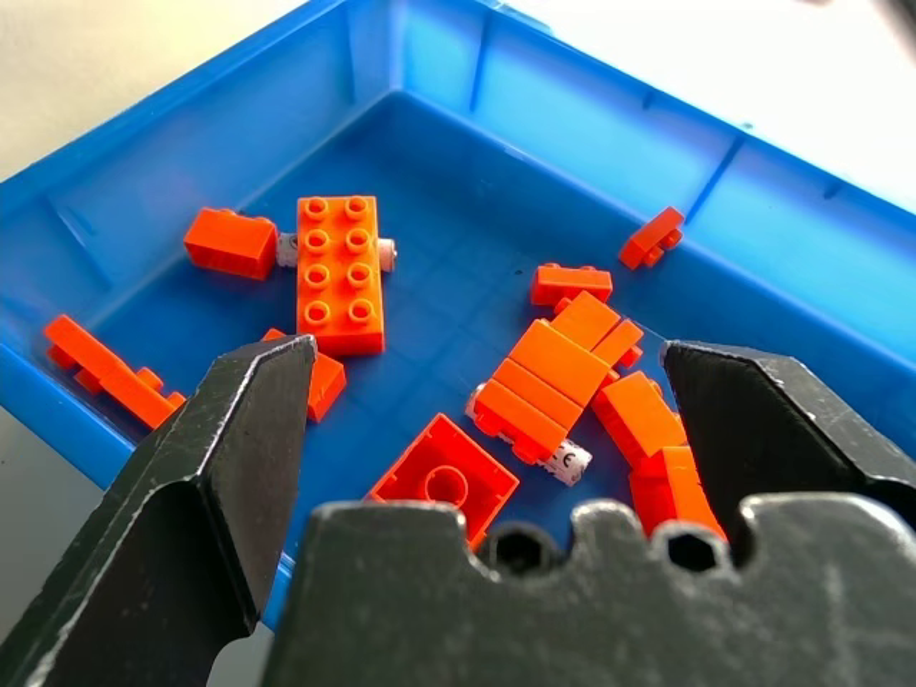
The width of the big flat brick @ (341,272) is 2.9 cm.
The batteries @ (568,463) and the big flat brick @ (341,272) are 10.2 cm apart.
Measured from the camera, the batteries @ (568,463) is 18.5 cm away.
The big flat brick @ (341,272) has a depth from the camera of 20.2 cm.
